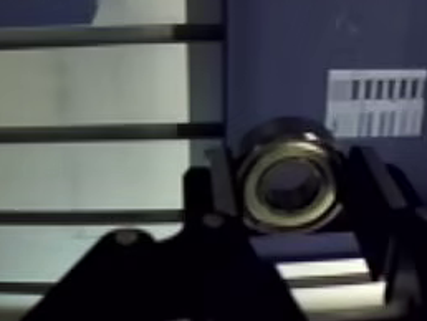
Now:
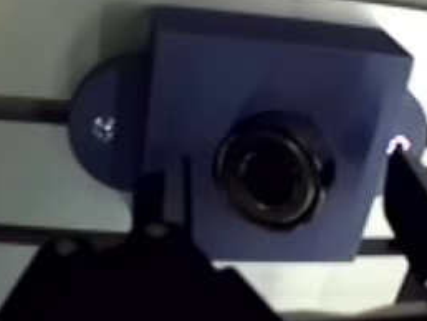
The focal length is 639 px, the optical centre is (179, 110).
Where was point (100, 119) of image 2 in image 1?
out of view
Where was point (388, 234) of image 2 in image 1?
[151, 21]
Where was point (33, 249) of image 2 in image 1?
out of view
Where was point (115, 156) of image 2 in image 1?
out of view
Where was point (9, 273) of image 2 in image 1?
out of view
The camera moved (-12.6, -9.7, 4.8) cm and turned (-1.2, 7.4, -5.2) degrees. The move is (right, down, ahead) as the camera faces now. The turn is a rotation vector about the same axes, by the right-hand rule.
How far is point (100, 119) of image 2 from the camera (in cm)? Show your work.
Same point in image 1: out of view, so can't triangulate
Estimated depth ≈ 19.1 cm
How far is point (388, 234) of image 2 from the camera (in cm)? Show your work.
Same point in image 1: (151, 21)
Lens distortion: too large to triangulate
Estimated depth ≈ 23.4 cm
